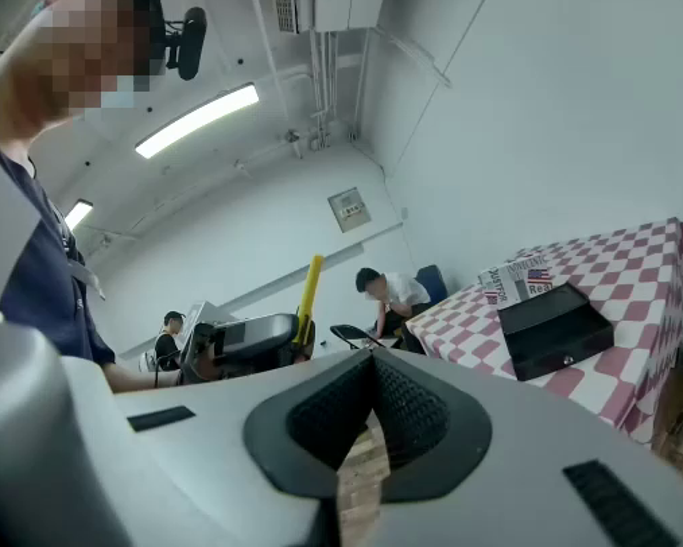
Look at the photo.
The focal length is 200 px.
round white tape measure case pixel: Round white tape measure case not visible
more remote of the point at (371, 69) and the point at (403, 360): The point at (371, 69)
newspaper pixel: (527, 271)
